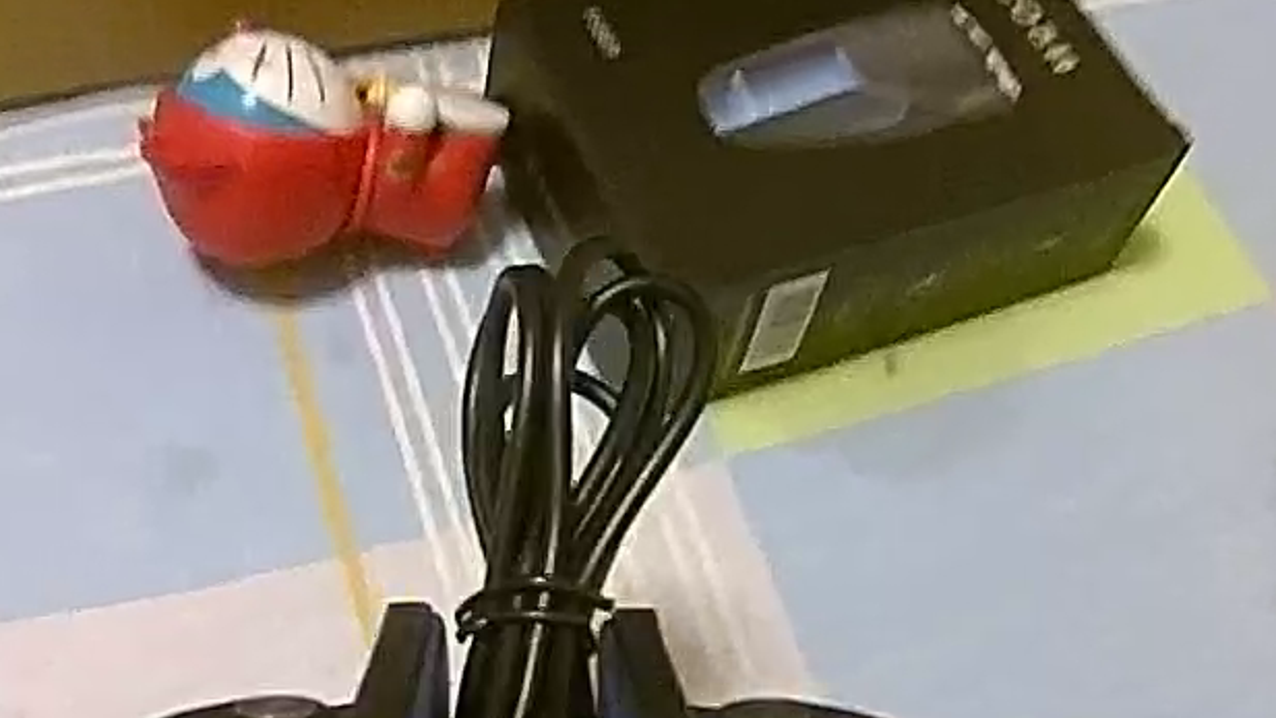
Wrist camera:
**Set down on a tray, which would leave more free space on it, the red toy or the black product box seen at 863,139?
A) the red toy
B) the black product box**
A)

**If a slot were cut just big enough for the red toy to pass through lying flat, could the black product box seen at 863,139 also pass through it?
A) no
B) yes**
A)

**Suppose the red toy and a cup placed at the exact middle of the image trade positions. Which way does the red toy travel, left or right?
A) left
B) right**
B)

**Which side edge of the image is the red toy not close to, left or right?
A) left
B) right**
B)

